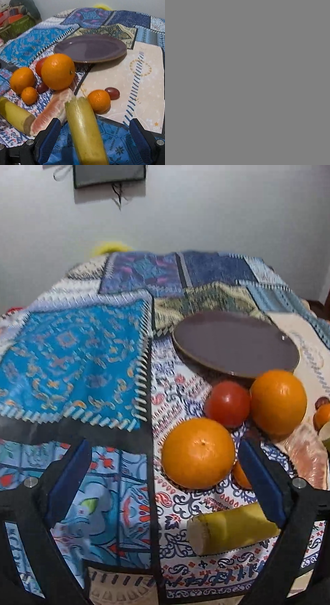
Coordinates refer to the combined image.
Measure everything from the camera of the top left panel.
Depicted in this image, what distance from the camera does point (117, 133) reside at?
14.2 cm

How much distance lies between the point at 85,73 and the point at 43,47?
19.7 centimetres

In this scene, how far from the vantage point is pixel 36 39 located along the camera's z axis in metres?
0.375

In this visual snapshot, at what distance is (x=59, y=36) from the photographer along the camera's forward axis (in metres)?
0.376

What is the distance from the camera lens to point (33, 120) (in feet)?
0.513

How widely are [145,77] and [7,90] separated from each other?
1.066ft

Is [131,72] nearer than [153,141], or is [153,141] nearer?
[153,141]

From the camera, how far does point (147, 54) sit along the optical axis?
0.252 metres

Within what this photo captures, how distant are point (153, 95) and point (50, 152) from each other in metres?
0.190

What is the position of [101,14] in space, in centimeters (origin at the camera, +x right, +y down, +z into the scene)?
(8.8, -36.7, 50.8)

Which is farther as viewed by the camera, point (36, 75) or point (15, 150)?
point (36, 75)

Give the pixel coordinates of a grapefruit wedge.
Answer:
(51, 115)

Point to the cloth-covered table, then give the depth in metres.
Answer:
(151, 74), 0.207 metres

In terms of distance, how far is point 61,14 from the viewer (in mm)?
526

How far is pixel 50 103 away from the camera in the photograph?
0.583ft

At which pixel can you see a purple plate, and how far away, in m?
(90,48), 0.299 m

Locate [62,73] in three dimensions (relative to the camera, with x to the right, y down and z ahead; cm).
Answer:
(-3.2, -1.5, 17.7)

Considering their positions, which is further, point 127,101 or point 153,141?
point 127,101

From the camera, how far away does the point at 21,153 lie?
5.6 cm

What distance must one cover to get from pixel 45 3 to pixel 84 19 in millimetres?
1203
